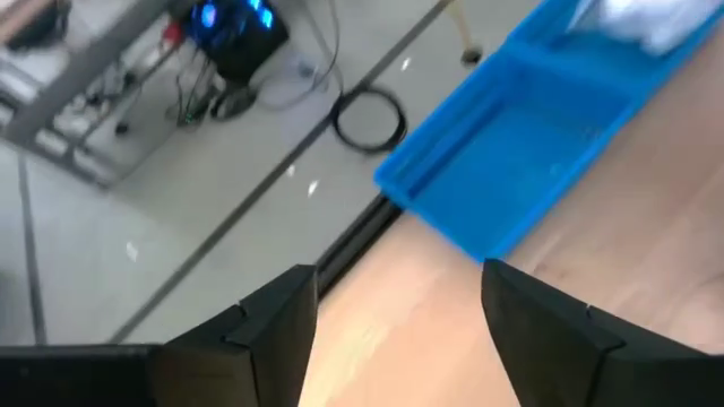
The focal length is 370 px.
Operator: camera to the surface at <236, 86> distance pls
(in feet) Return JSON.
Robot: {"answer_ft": 6.9}
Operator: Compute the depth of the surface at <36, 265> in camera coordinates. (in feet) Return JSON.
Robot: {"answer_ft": 7.0}
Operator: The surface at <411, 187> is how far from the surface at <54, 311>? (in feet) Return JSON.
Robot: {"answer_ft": 7.6}
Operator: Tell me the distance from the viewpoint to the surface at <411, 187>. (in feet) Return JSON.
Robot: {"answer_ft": 1.0}
